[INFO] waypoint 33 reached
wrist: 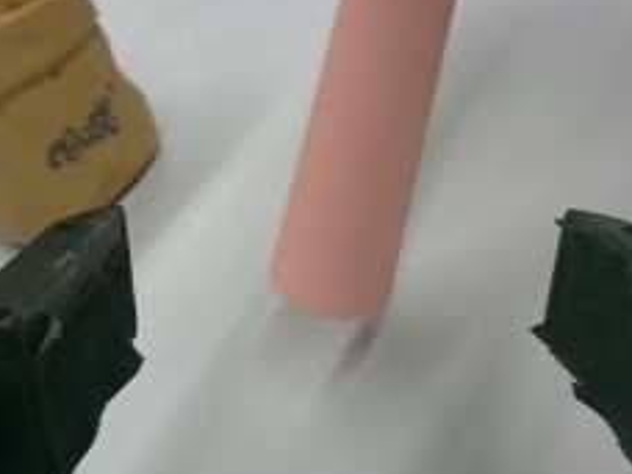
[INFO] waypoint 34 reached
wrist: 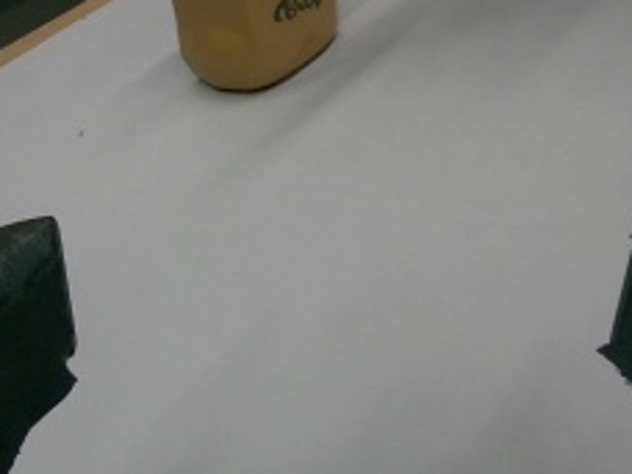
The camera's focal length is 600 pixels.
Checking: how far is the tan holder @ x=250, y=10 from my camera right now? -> roughly 275 mm
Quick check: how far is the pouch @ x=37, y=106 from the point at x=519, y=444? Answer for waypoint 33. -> roughly 179 mm
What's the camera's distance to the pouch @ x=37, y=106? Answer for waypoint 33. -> roughly 200 mm
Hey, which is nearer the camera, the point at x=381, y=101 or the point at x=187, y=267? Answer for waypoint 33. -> the point at x=381, y=101
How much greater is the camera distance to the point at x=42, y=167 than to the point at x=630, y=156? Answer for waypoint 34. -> roughly 81 mm
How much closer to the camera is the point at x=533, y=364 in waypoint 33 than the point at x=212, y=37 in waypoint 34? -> 134 mm
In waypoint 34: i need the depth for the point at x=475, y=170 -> roughly 225 mm
